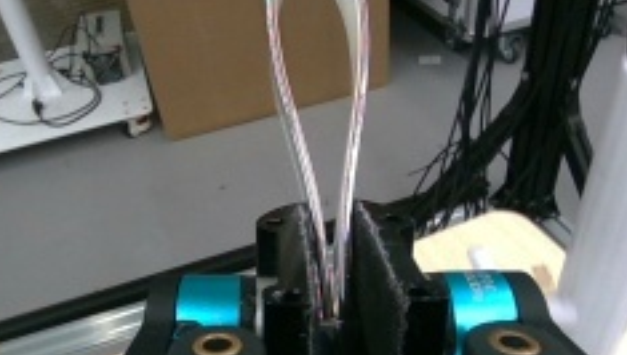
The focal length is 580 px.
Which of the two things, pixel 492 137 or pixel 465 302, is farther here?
pixel 492 137

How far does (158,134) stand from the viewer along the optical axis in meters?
1.799

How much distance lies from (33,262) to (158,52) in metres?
0.657

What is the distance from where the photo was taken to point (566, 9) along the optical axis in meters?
1.080

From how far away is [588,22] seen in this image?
1102 mm

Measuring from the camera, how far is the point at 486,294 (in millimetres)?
83

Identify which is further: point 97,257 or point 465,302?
point 97,257

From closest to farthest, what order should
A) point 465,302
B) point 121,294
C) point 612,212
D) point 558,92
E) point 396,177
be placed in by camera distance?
point 465,302
point 612,212
point 558,92
point 121,294
point 396,177

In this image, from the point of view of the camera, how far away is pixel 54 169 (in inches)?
66.90

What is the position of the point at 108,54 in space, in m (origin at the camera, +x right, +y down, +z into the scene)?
(-0.671, -0.399, 1.884)

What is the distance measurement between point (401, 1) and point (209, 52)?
0.928 metres

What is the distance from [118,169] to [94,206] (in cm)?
16.5

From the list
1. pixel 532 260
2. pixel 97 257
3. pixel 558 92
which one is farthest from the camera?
pixel 97 257

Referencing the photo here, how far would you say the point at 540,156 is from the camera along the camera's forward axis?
1262 millimetres

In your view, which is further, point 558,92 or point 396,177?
point 396,177

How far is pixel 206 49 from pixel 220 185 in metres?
0.389

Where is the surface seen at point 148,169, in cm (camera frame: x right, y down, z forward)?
(-48.1, -2.3, 166.0)

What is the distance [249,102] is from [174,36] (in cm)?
30.4

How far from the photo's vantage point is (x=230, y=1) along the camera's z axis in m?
1.588

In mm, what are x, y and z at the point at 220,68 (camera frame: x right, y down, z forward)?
(-271, -312, 1687)

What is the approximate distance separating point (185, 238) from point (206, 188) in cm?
19.9

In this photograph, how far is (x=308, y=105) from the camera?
6.053ft

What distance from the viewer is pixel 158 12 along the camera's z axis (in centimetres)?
154.5
